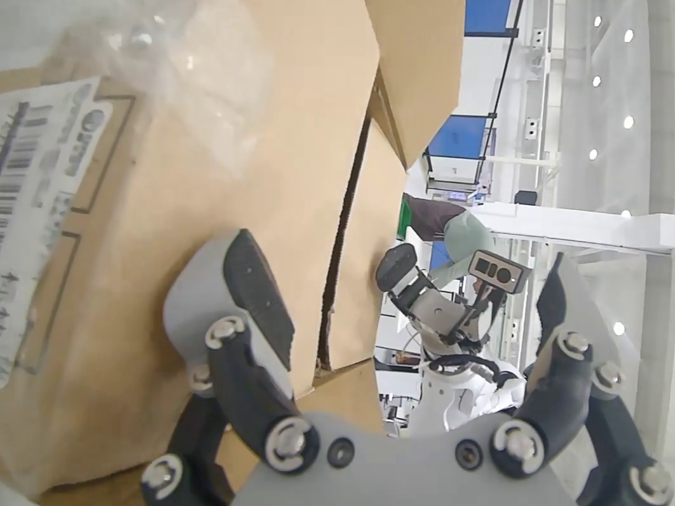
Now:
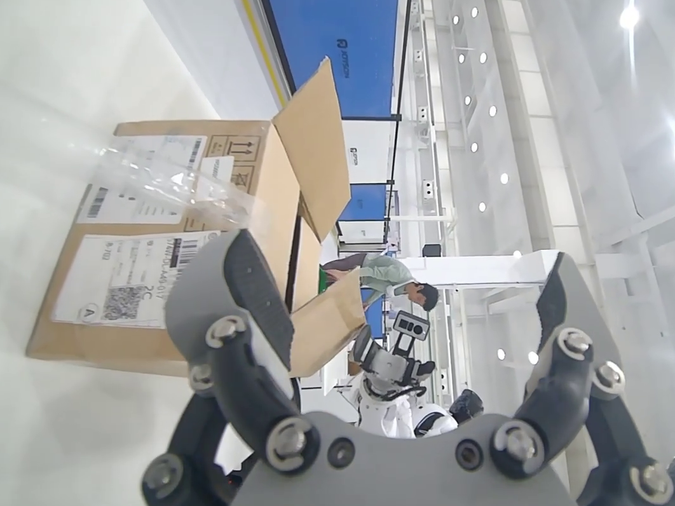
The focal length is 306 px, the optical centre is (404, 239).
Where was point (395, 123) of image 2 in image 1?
[509, 41]
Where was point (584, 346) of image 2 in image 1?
on the gripper
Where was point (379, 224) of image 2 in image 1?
[472, 163]
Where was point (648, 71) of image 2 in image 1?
out of view
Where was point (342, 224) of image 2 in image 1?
[433, 159]
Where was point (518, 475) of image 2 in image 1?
on the gripper
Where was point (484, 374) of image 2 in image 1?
hidden
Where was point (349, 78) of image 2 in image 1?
out of view
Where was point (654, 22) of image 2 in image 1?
out of view
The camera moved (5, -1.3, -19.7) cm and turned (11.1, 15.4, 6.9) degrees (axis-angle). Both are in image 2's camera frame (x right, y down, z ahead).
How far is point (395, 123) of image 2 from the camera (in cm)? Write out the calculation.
In image 1: (509, 41)
Lens distortion: small
Corrected for the turn = (509, 41) rotated by (-11.1, -15.4, -6.9) degrees = (400, 118)
Disparity in x = 400 - 395 = 5 px, too small to triangulate
Depth ≈ 330.9 cm
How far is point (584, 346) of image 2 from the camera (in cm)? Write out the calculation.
In image 1: it moves with the camera, so can't triangulate
Depth ≈ 7.8 cm
